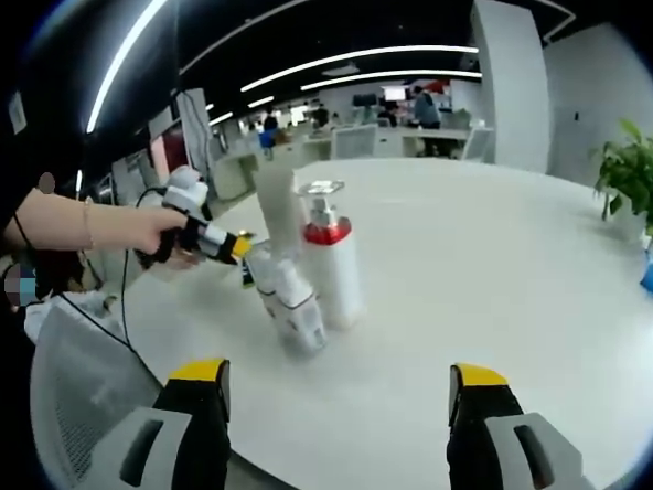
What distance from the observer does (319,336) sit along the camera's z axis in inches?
8.84

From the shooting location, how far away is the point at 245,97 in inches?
167.65

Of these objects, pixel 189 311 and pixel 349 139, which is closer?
pixel 189 311

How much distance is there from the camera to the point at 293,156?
2604 mm

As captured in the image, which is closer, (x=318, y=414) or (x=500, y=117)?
(x=318, y=414)

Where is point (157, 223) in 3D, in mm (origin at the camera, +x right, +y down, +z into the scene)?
(-225, -31, 248)

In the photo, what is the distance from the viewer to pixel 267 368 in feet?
0.748

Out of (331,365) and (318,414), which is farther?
(331,365)

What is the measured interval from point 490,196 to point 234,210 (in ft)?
2.654

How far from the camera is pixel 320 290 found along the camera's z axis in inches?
9.29

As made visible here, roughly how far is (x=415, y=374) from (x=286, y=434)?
139 mm

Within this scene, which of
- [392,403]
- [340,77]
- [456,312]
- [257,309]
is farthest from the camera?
[340,77]

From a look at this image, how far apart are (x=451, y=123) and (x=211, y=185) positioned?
421.2 centimetres

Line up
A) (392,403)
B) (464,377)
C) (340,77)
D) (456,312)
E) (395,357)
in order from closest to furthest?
(464,377) < (392,403) < (395,357) < (456,312) < (340,77)

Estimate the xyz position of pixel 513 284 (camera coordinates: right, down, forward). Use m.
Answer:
(0.275, 0.054, 0.256)

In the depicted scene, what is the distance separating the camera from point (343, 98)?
4.466m

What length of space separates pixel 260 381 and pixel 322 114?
212.25 inches

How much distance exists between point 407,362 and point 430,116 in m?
4.413

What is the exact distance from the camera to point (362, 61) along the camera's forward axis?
12.865 feet

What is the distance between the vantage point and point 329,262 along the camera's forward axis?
0.694 ft

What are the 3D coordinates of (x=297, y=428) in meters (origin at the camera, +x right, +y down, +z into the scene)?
(-0.028, 0.169, 0.163)

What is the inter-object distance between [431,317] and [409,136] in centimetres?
240.1

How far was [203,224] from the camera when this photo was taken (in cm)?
30.9
